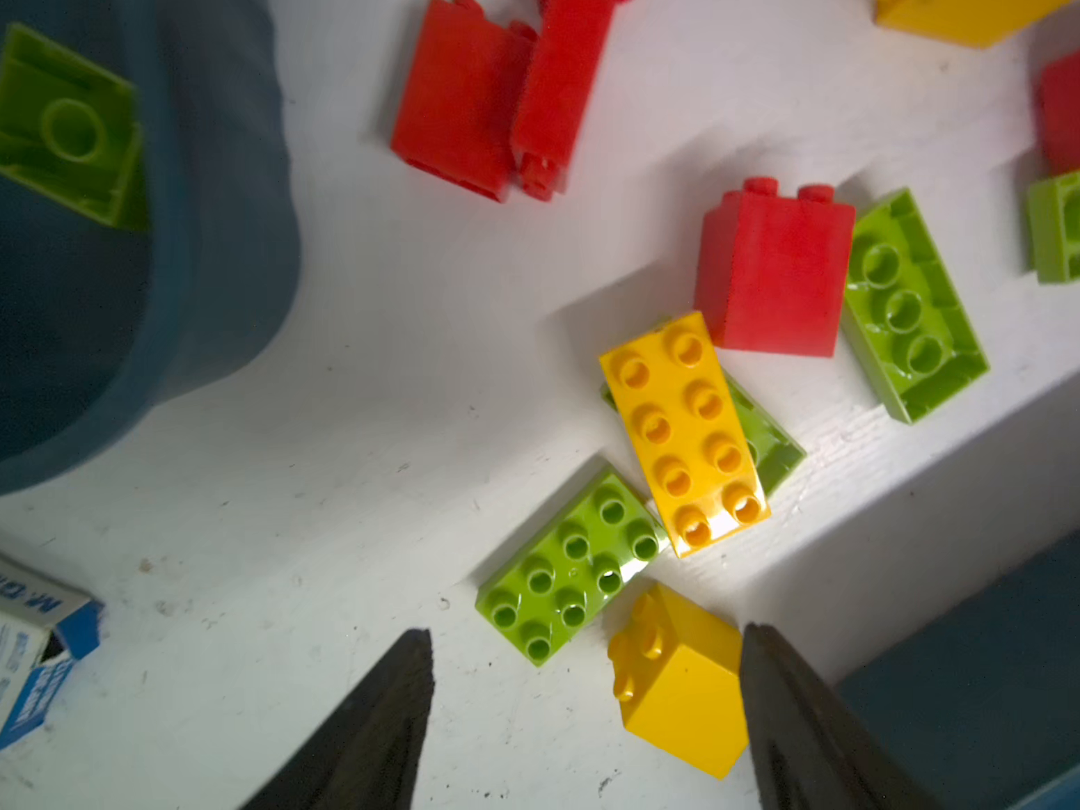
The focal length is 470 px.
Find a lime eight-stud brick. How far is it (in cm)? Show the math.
Location: (594, 547)
Edges: (504, 634), (642, 502)
Span in the image = √((642 − 504)² + (634 − 502)²) = 191 px
Actual span ≈ 6.1 cm
Distance from the camera = focal length × actual span / span in the image = 470 × 6.1 / 191 = 15.0 cm
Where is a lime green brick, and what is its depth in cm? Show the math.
Location: (60, 133)
Edges: (44, 194), (105, 70)
Span in the image = √((105 − 44)² + (194 − 70)²) = 138 px
Actual span ≈ 3.2 cm
Distance from the camera = focal length × actual span / span in the image = 470 × 3.2 / 138 = 10.9 cm
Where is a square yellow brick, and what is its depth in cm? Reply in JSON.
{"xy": [678, 648], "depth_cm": 14.3}
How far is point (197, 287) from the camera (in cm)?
8.8
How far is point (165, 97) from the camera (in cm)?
8.1
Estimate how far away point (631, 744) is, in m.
0.18
